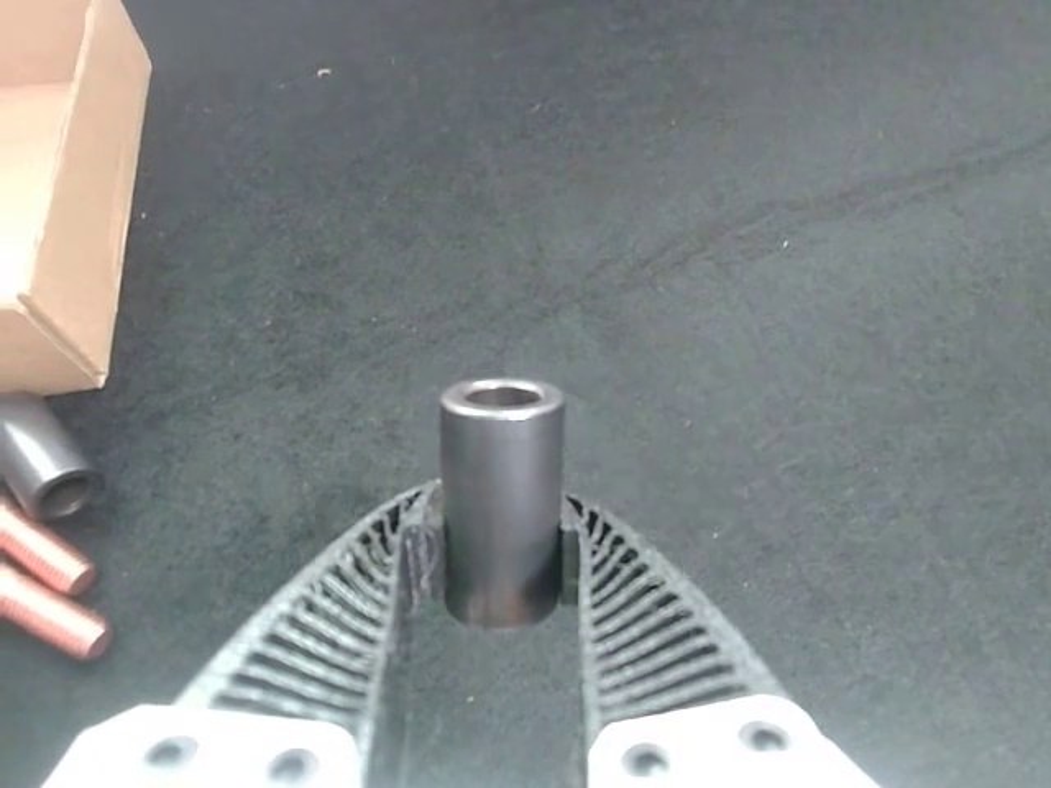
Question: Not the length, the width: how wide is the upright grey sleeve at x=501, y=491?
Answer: About 18 mm.

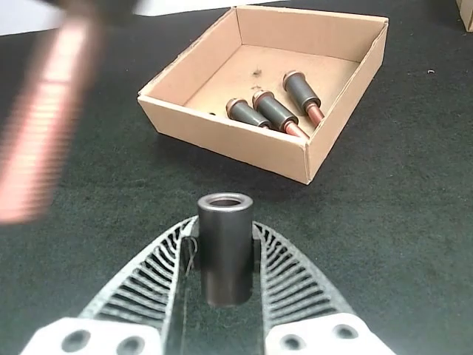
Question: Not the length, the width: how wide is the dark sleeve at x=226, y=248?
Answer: About 18 mm.

